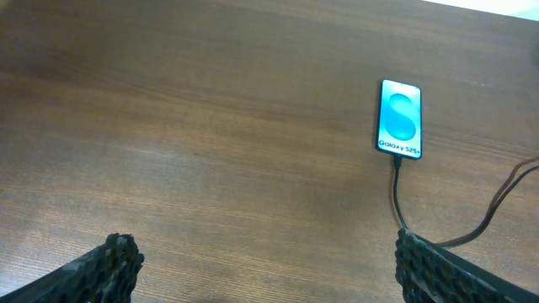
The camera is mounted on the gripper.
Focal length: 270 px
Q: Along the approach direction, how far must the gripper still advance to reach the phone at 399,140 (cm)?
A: 35.1 centimeters
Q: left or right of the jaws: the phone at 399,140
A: Right
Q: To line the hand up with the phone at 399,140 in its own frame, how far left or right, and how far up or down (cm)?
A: Right 21.8 centimeters, then down 11.2 centimeters
